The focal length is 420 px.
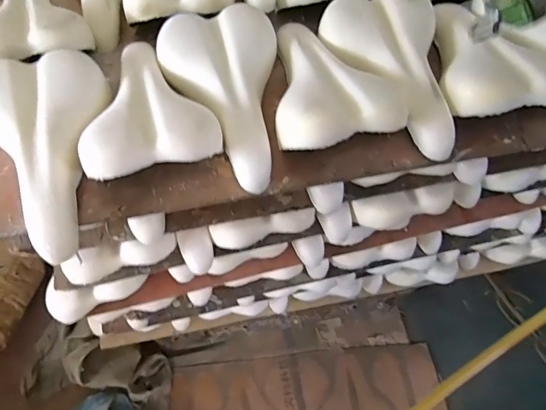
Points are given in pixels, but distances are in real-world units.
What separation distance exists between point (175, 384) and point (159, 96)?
100.3 centimetres

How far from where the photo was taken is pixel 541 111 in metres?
0.571

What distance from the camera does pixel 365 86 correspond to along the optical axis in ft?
1.683

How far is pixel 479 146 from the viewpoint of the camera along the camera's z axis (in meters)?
0.564

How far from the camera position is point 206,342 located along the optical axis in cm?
129.9

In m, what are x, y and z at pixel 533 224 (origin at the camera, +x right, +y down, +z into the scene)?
(0.512, 0.039, 0.849)

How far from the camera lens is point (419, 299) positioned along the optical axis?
4.521 feet

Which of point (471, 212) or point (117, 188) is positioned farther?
point (471, 212)

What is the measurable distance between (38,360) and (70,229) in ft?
3.246

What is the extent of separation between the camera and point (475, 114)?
52.1 centimetres

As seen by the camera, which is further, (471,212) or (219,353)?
(219,353)

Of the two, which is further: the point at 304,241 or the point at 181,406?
the point at 181,406

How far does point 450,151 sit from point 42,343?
49.99 inches

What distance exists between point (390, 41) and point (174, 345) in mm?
1070

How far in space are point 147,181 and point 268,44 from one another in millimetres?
252

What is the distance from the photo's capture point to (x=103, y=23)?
2.051 ft

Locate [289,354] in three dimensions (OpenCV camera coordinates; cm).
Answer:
(5.1, 46.7, 129.7)

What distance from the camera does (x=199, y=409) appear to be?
3.989ft

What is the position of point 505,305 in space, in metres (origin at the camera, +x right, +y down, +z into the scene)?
(0.700, 0.303, 1.284)

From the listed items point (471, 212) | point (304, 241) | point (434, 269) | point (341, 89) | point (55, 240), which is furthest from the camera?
point (434, 269)

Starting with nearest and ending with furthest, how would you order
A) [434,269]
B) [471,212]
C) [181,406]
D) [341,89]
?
[341,89] → [471,212] → [434,269] → [181,406]

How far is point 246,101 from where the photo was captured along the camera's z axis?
0.524 meters

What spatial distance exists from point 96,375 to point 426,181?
93.2cm
